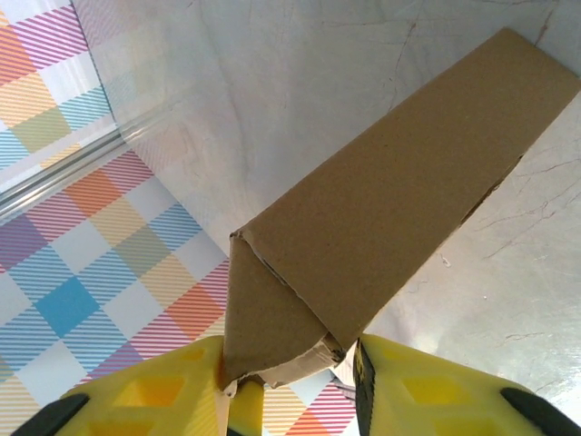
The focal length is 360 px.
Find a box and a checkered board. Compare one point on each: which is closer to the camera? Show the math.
Box: at (325, 256), depth ~ 9.1 cm
Checkered board: at (113, 277), depth ~ 73.5 cm
Compare the depths: 9.1 < 73.5
Closer: box
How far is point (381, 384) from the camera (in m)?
0.07
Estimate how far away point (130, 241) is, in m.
0.77
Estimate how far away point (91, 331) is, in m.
0.69
